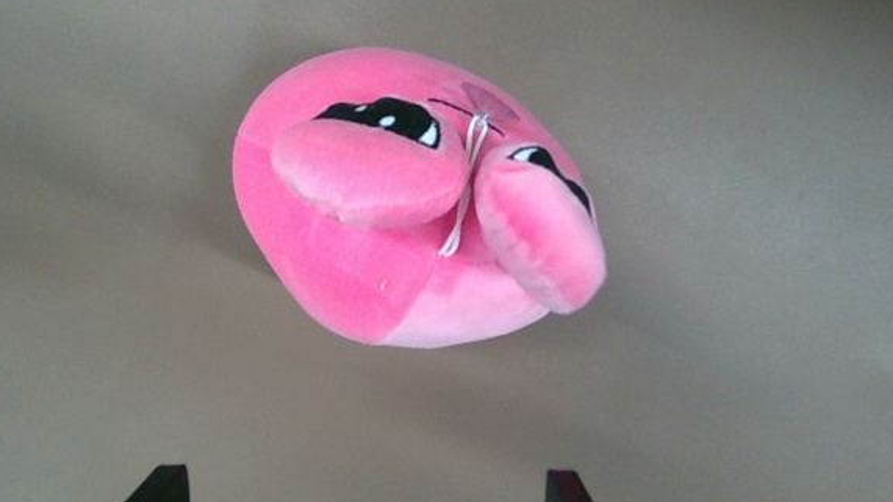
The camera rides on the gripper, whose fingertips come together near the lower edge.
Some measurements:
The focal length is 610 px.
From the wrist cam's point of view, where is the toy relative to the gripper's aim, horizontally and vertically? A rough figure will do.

0in right and 3in up should do it.

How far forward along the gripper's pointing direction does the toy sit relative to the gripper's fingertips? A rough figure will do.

The toy: 1in.

